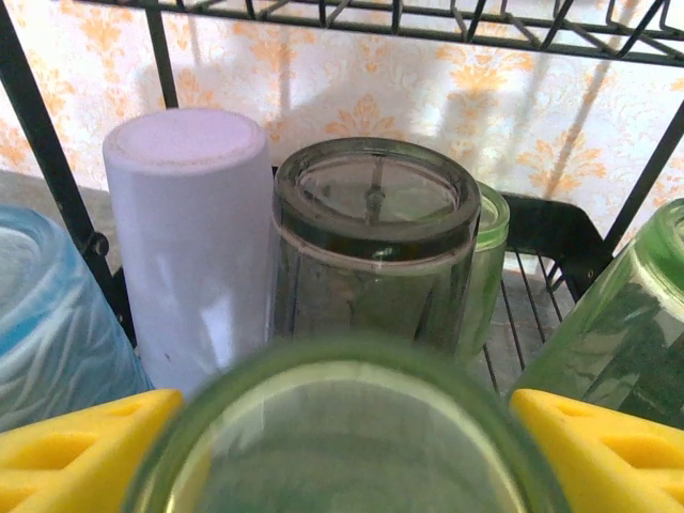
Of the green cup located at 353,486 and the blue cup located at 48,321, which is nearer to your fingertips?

green cup

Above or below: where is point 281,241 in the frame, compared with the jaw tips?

above

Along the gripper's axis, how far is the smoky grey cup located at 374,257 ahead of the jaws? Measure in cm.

2.3

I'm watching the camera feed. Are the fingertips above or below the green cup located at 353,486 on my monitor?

above

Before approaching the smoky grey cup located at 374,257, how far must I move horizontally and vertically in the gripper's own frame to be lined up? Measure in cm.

right 0.7 / up 2.7

